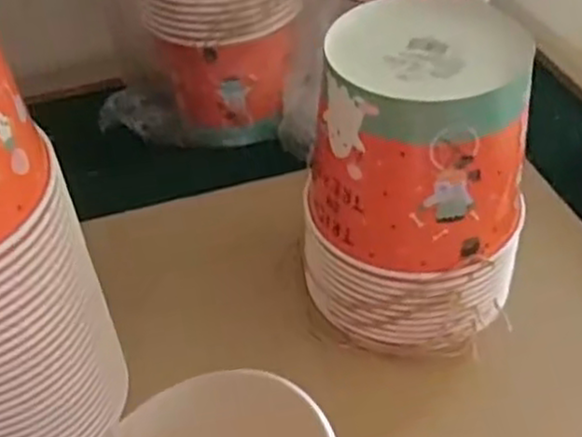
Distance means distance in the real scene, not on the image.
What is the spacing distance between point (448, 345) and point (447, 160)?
0.17m

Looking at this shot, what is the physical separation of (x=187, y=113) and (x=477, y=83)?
1.248ft

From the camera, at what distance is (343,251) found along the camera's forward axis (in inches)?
20.85

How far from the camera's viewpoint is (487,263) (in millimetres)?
512

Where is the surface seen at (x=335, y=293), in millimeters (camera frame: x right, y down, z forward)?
(33, 58, 560)

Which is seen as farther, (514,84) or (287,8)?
(287,8)

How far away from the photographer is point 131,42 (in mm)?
744

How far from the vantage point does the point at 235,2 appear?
66.7 cm

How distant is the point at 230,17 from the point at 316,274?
10.24 inches

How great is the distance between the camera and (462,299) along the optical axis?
53.1cm

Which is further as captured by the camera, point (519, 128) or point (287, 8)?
point (287, 8)

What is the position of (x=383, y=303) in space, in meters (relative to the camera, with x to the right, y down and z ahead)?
(0.068, 0.062, 0.541)

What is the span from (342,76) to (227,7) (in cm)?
25.2

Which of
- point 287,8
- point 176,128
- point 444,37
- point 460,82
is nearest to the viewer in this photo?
point 460,82

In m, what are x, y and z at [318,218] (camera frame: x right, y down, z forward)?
(0.020, 0.000, 0.545)

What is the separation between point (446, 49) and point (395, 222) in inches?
4.66

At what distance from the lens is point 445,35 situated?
50.6cm

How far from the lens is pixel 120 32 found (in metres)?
0.74

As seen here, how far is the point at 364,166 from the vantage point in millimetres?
476

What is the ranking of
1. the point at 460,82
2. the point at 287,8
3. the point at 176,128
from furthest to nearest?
1. the point at 176,128
2. the point at 287,8
3. the point at 460,82

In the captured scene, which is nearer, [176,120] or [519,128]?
[519,128]

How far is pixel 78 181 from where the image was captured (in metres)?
0.86

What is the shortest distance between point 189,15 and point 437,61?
0.919 feet
